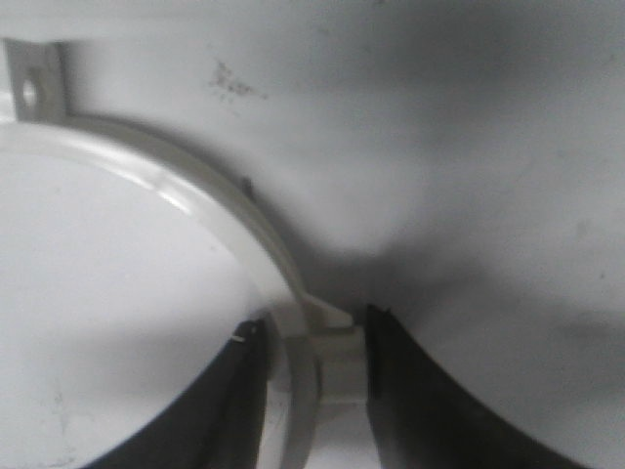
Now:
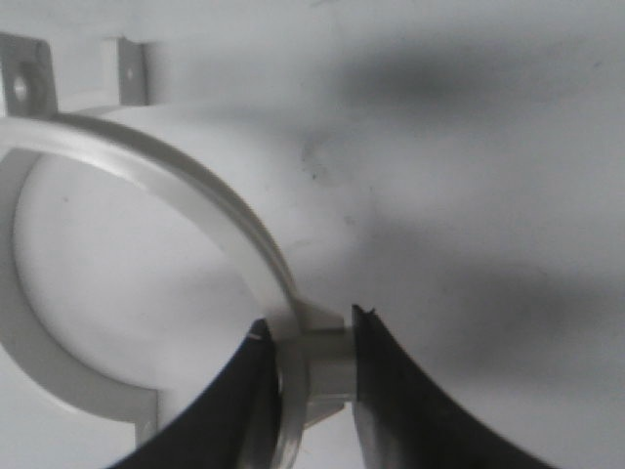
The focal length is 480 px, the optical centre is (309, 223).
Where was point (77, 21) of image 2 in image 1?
out of view
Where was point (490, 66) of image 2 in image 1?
out of view
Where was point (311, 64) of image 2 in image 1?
out of view
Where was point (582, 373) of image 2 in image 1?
out of view
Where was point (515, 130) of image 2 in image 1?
out of view
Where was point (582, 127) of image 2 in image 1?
out of view
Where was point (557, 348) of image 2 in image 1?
out of view
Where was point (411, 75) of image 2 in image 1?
out of view
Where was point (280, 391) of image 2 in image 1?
on the gripper
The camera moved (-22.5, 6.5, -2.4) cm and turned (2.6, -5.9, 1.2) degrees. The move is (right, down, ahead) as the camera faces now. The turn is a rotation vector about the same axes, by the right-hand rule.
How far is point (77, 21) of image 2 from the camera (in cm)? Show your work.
Match in image 1: out of view, so can't triangulate
Estimated depth ≈ 16.9 cm
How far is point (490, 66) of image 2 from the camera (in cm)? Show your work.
Match in image 1: out of view, so can't triangulate
Estimated depth ≈ 16.2 cm
